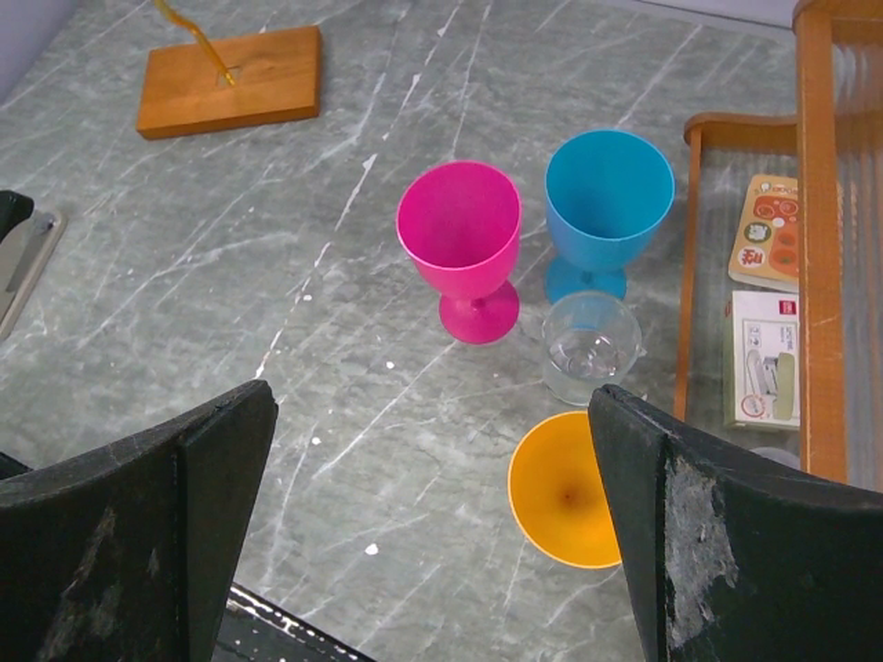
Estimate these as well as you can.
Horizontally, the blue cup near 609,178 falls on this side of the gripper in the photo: right
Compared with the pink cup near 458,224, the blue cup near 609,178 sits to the right in the photo.
